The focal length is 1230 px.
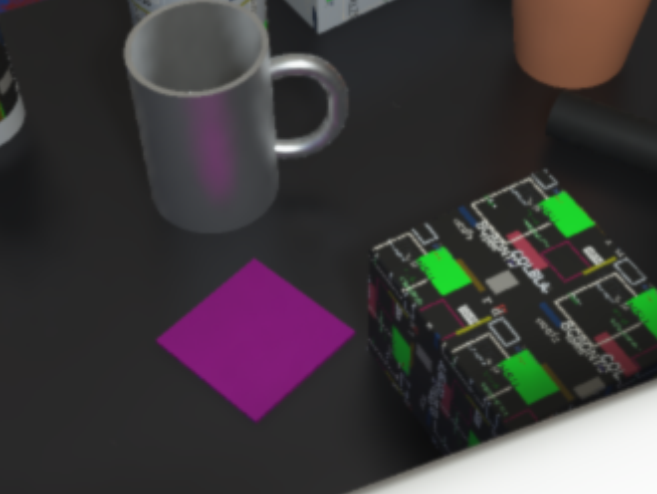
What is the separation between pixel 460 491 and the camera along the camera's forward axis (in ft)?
0.674

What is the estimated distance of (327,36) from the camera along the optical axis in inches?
28.34

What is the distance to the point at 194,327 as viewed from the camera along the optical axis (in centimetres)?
58.7

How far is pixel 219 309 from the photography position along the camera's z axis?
0.594 m

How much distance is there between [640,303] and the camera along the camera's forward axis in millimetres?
500

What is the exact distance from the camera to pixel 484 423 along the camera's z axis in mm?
483

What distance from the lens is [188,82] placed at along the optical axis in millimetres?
632

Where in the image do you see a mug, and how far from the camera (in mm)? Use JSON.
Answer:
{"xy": [219, 128], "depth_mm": 573}
